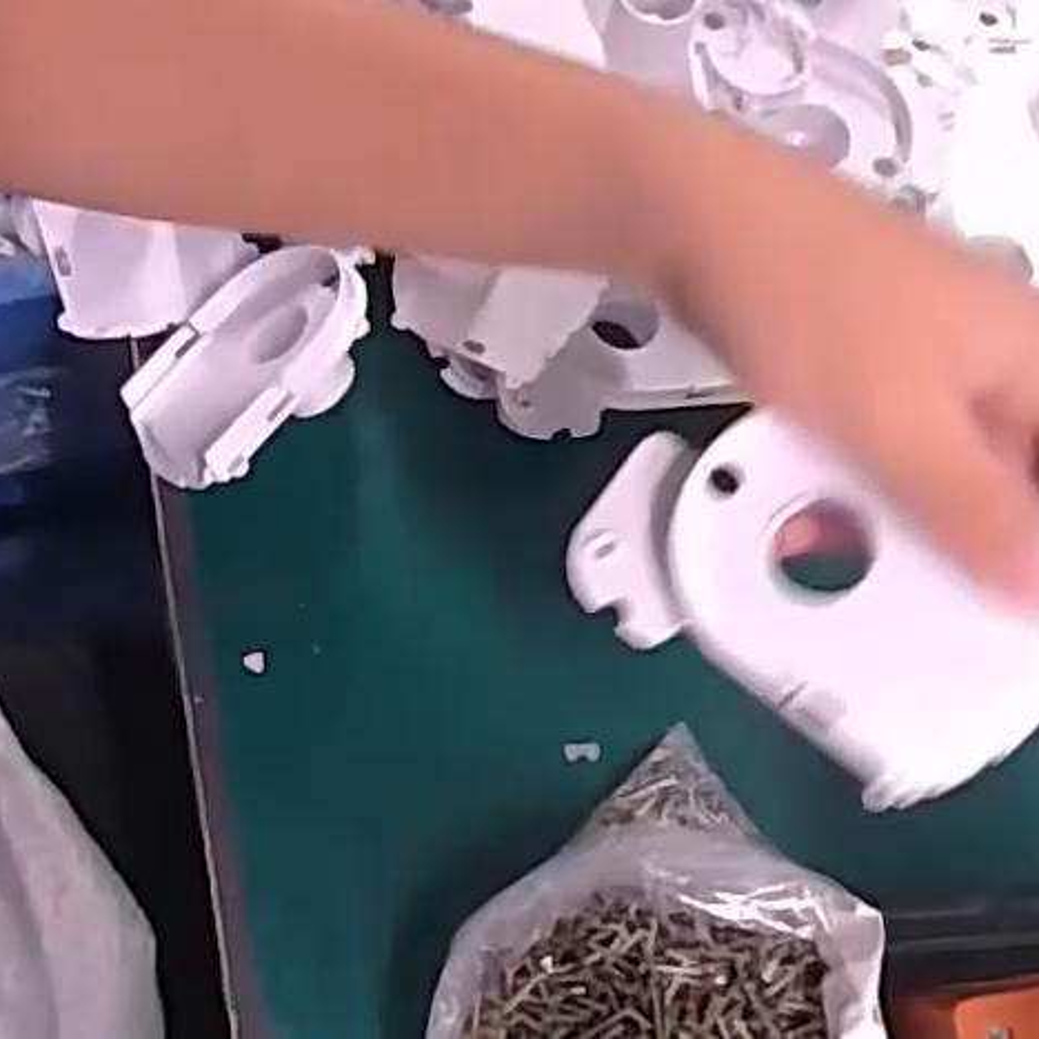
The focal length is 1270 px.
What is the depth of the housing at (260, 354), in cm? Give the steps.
Edges: (141, 449), (363, 277)
Physical span ≈ 9.1 cm
Span in pixels = √((363 - 141)² + (449 - 277)²) = 281 px
Depth = focal length × physical span / span in pixels = 1270 × 9.1 / 281 = 41.1 cm
